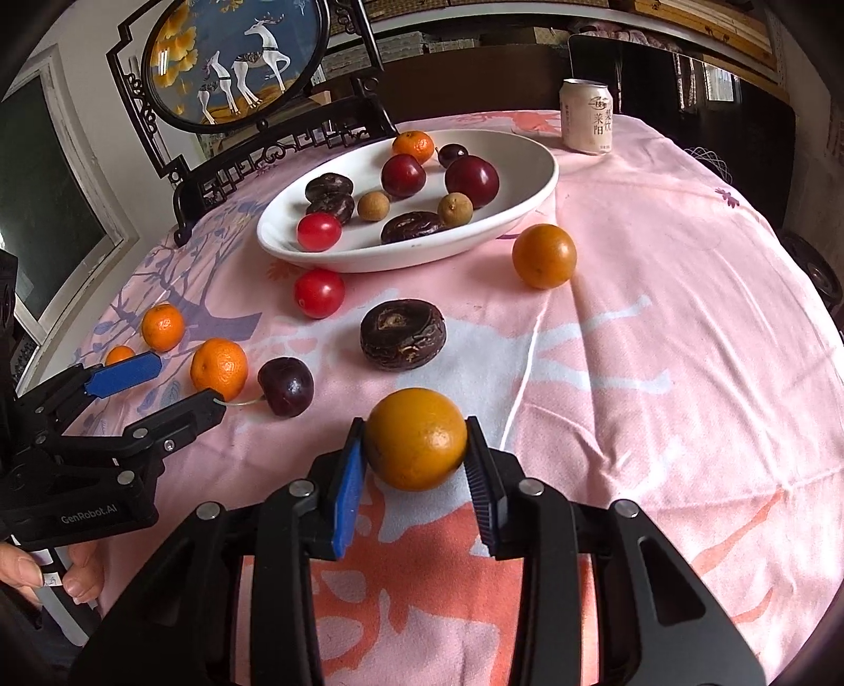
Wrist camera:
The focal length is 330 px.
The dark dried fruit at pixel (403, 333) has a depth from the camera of 6 inches.
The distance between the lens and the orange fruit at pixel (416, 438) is 4 inches.
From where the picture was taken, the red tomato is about 7 inches away.
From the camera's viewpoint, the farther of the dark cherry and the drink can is the drink can.
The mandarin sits 6 inches from the camera.
